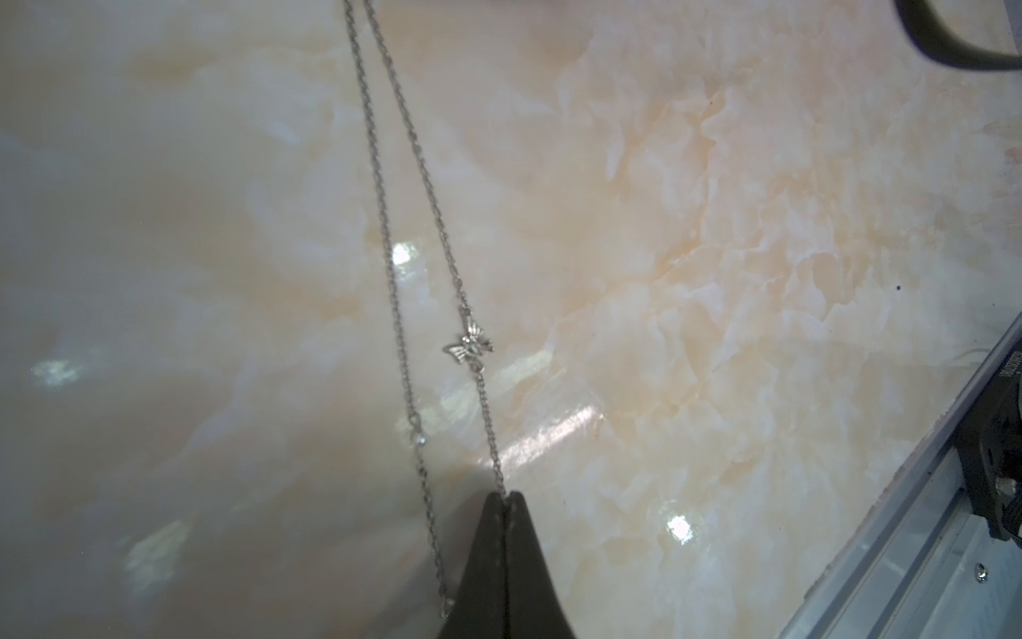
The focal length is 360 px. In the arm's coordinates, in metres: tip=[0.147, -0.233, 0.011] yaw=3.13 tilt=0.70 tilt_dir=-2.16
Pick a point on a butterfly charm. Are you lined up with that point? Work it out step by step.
Butterfly charm: at (477, 344)
Where the gripper would land if lowered straight down: (499, 506)
Offset right in the image ≈ -0.007 m
Offset up in the image ≈ 0.042 m
Image right, in the arm's axes = (cos(yaw), sin(yaw)) = (cos(3.13), sin(3.13)) = (-1.000, 0.012)
Image up, in the arm's axes = (-sin(yaw), cos(yaw)) = (-0.012, -1.000)
Move = offset right × image right + offset up × image up = -0.007 × (-1.000, 0.012) + 0.042 × (-0.012, -1.000) = (0.006, -0.042) m
New position = tip + move = (0.147, -0.233) + (0.006, -0.042) = (0.153, -0.275) m
Distance to move = √(0.006² + (-0.042)²) = 0.042 m
Lined up (within 0.02 m)? 0.042 ≥ 0.02, so no
